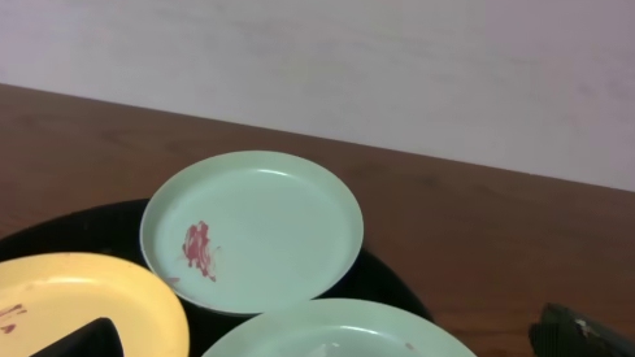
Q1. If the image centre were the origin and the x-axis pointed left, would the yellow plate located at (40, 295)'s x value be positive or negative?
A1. positive

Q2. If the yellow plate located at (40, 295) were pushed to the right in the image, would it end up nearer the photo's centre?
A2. yes

